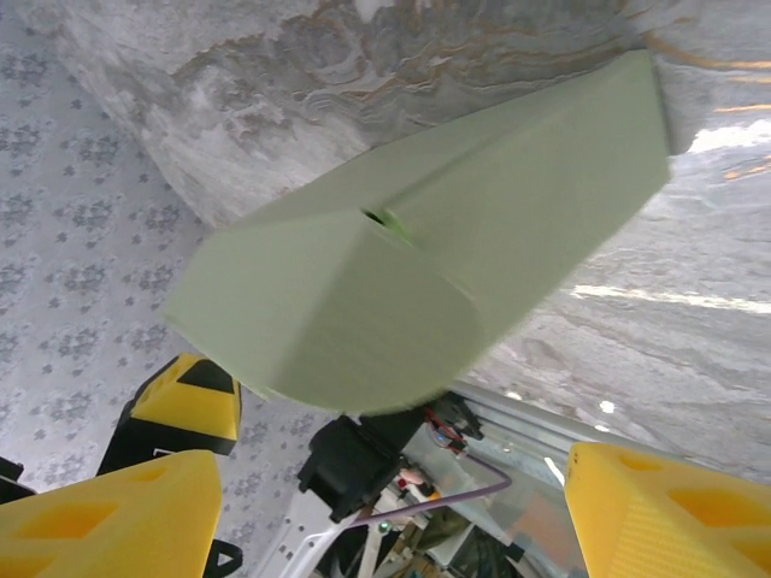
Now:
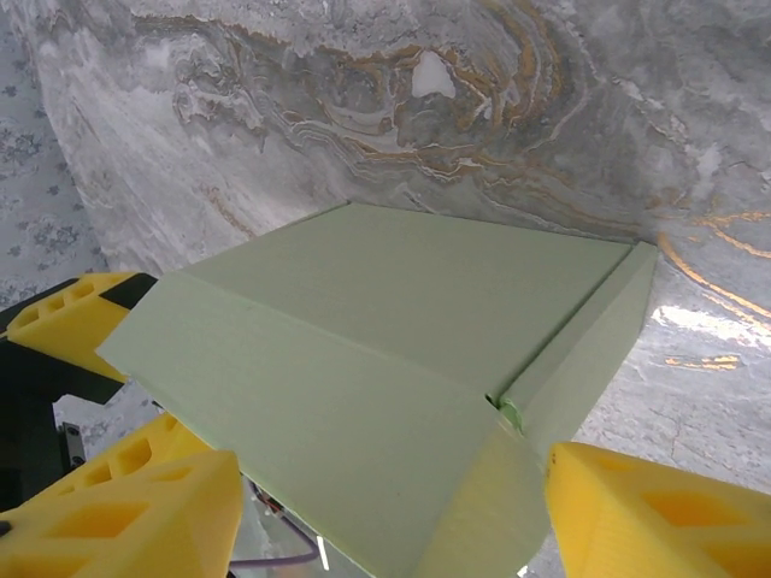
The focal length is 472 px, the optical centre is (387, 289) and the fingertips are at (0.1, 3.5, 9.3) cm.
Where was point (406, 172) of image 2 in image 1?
[398, 99]
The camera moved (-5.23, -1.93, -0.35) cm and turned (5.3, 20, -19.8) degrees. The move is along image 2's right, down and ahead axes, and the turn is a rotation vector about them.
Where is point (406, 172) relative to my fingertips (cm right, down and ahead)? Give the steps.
Same point in image 1: (398, 99)
Lens distortion: small
Without the rotation = (398, 99) rotated by (-5.3, -20, 19.8) degrees = (292, 129)
Parallax in x = 292 − 406 = -114 px
Pixels from centre = 292 − 387 = -95 px
Depth = (focal length × move right − pixels from centre × move ahead) / parallax = (472 × (-5.23) − (-95) × (-0.35)) / (-114) = (-2468.56 − 33.25) / (-114) = -2501.81 / (-114) = 21.9 cm
Right of the camera = (x − centre x) × depth / focal length = (406 − 387) × 21.9 / 472 = 0.9 cm
Down from the camera = (y − centre y) × depth / focal length = (172 − 289) × 21.9 / 472 = -5.4 cm
From the fingertips = (right, down, depth) − fingertips = (0.9, -5.4, 21.9) − (0.1, 3.5, 9.3) = (0.8, -8.9, 12.6) cm
Between the fingers? no
